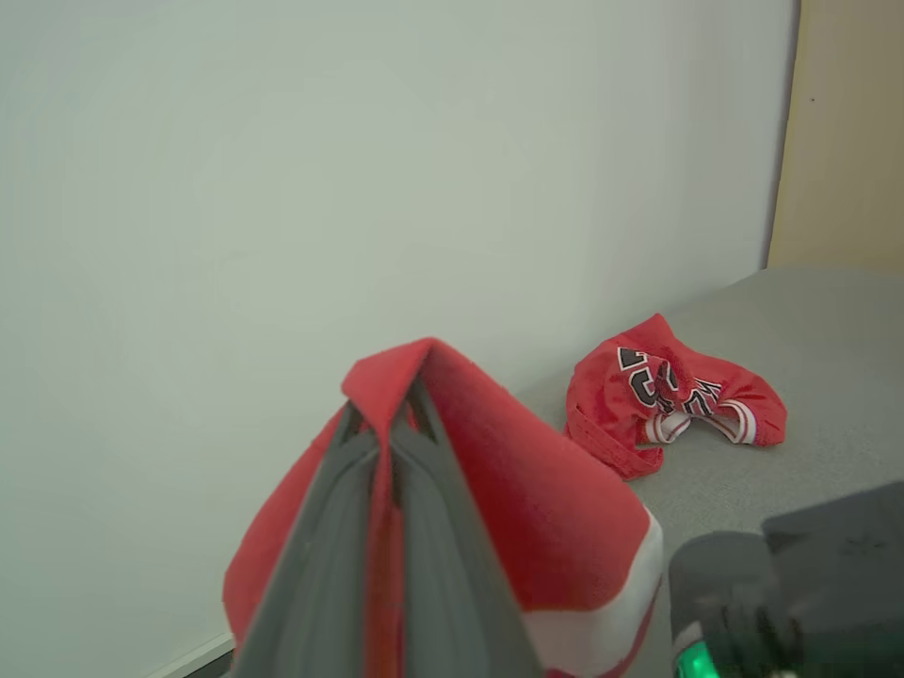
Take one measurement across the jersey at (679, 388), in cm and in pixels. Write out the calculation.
Real size ~ 22.7 cm
Edges: (566, 416), (751, 371)
Apparent size = sqrt((751 - 566)**2 + (416 - 371)**2) = 190 px
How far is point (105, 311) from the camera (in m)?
0.492
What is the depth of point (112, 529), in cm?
55.2
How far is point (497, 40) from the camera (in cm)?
65.8
